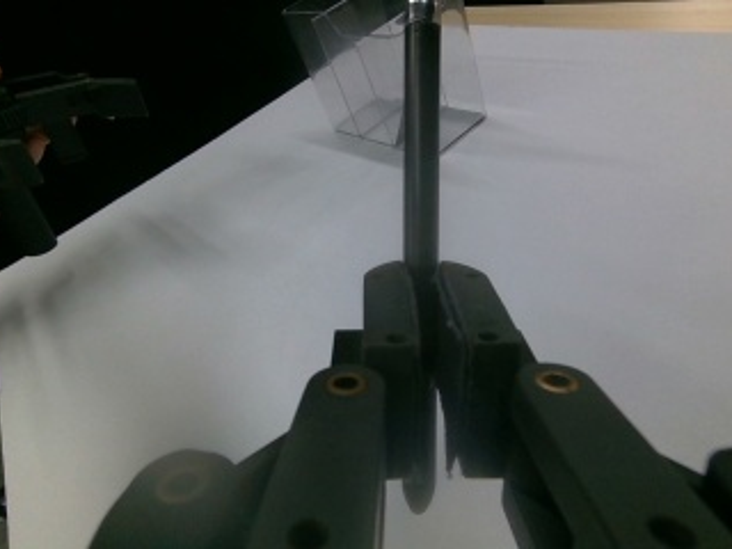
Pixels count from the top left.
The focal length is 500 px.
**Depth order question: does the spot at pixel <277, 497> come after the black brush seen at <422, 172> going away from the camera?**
no

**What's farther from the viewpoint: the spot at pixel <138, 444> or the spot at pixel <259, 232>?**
the spot at pixel <259, 232>

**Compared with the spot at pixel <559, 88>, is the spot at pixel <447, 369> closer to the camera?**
yes

